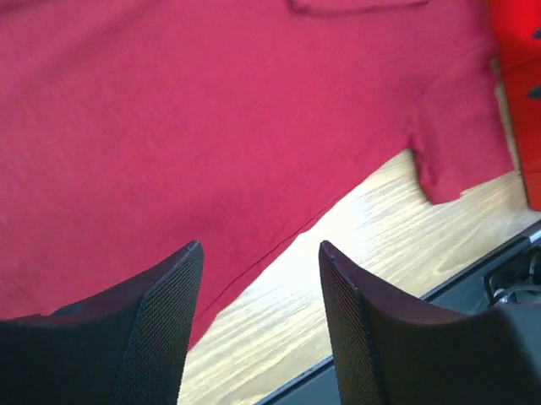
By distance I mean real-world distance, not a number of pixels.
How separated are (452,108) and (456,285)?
0.721ft

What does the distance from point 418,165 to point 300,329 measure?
0.744 ft

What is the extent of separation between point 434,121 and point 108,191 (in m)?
0.361

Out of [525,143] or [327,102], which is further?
[525,143]

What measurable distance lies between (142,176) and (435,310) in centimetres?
24.5

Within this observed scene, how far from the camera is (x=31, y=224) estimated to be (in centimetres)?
23.8

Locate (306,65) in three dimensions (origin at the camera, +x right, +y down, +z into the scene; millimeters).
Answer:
(33, -139, 325)

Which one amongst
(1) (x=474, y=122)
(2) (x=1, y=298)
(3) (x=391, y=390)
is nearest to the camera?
(3) (x=391, y=390)

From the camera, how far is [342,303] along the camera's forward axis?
0.095 m

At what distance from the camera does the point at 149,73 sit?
269 mm

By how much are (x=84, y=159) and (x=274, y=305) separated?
0.674 ft

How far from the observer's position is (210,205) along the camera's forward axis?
290 mm

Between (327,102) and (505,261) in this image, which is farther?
(505,261)

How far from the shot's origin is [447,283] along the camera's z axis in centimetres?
40.4

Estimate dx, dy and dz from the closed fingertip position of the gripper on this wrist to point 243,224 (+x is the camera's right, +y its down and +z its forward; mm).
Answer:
(-21, -2, 152)

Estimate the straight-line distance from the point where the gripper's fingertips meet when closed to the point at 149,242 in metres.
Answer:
0.153

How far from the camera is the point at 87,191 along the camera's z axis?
25.2cm

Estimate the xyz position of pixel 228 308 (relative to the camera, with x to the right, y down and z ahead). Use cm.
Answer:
(-4.0, 9.2, 29.8)

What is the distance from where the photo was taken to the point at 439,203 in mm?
398

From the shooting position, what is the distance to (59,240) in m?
0.245

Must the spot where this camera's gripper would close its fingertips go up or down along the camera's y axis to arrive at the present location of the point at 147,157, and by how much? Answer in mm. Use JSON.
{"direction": "up", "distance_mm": 59}

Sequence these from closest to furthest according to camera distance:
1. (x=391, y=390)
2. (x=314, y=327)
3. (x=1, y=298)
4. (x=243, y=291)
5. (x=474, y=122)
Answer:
(x=391, y=390)
(x=1, y=298)
(x=243, y=291)
(x=314, y=327)
(x=474, y=122)

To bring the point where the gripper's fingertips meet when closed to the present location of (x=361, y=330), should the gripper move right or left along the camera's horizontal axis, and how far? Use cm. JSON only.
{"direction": "right", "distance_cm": 2.6}

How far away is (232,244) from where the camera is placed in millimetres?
298

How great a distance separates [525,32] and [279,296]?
43.4 centimetres

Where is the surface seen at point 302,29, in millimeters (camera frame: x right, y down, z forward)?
(29, -174, 323)

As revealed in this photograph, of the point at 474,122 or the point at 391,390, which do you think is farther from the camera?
the point at 474,122
